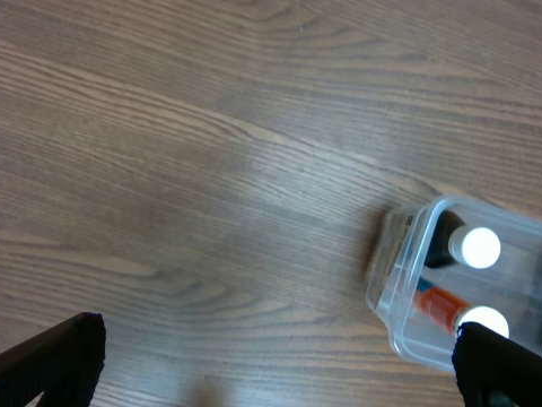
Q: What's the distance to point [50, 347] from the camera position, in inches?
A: Maybe 2.9 inches.
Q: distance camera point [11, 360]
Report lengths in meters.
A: It's about 0.067 meters away.
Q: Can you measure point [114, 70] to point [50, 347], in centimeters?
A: Just about 32.9 centimeters.
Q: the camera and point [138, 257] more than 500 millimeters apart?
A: No
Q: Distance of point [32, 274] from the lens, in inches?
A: Estimated at 13.6 inches.
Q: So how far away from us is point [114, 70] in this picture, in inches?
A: The depth is 13.6 inches.
